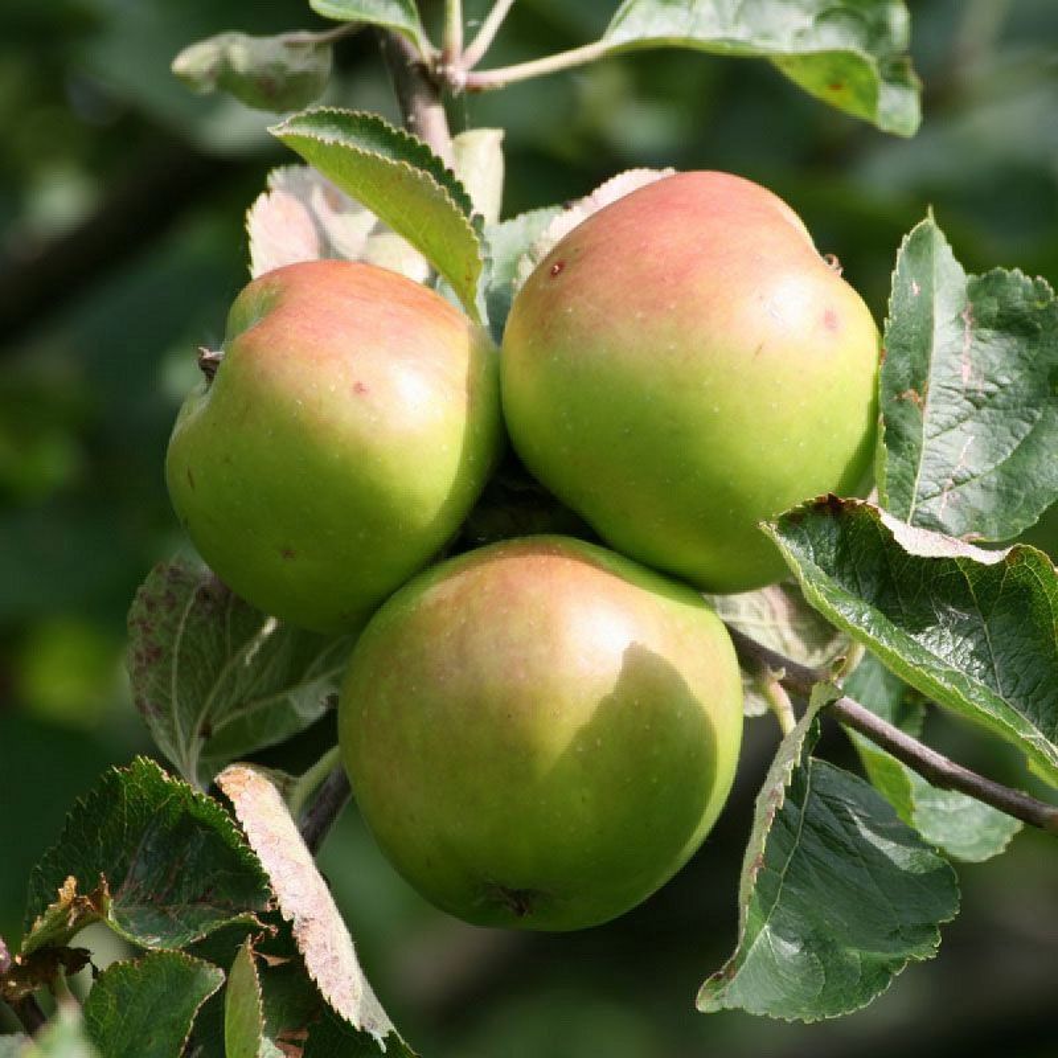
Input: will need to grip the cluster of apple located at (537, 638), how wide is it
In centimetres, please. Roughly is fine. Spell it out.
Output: thirteen centimetres
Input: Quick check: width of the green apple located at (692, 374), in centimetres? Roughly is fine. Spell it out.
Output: seven centimetres
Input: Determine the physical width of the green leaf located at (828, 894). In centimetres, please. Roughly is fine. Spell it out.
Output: four centimetres
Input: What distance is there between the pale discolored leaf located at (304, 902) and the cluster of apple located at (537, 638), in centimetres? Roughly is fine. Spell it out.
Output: six centimetres
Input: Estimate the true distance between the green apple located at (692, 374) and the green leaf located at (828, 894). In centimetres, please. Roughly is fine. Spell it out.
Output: ten centimetres
